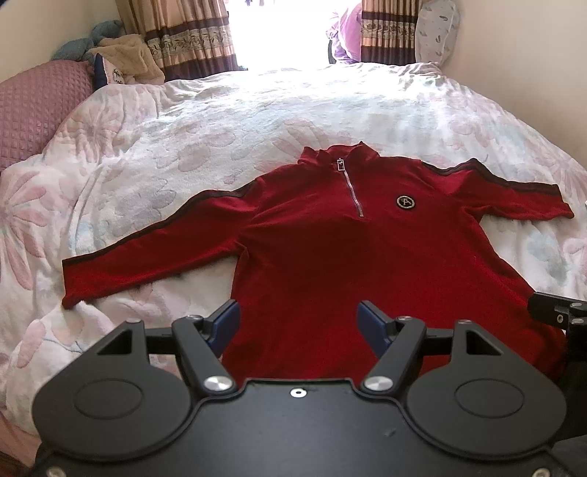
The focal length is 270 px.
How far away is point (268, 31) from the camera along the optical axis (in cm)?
219.5

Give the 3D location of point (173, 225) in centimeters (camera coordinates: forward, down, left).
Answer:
(48.3, -2.2, 24.0)

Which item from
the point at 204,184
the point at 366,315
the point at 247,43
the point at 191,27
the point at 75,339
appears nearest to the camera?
the point at 366,315

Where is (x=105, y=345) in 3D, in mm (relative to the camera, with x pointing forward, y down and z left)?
(68, 35, 64)

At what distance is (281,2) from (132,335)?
314.6 cm

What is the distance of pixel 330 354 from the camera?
1.020ft

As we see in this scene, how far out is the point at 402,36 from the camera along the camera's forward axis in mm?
1727

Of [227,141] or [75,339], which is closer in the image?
[75,339]

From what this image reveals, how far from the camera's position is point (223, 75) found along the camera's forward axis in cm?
129.0

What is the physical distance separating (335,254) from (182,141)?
618mm

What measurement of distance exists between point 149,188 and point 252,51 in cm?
235.7

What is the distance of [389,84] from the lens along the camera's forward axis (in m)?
1.115

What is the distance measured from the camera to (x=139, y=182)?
0.606 meters

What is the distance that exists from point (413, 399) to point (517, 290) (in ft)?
1.311

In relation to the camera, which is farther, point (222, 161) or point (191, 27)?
point (191, 27)

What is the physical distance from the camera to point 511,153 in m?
0.630

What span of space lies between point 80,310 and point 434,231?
2.070ft

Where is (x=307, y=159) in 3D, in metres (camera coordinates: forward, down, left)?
(0.588, -0.170, -0.016)

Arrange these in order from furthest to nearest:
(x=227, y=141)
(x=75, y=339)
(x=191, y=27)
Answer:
(x=191, y=27) → (x=227, y=141) → (x=75, y=339)

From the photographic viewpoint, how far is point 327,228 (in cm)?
44.1

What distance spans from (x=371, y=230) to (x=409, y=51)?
2252 mm

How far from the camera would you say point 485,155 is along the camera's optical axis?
62.1 cm

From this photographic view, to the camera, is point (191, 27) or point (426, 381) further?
point (191, 27)
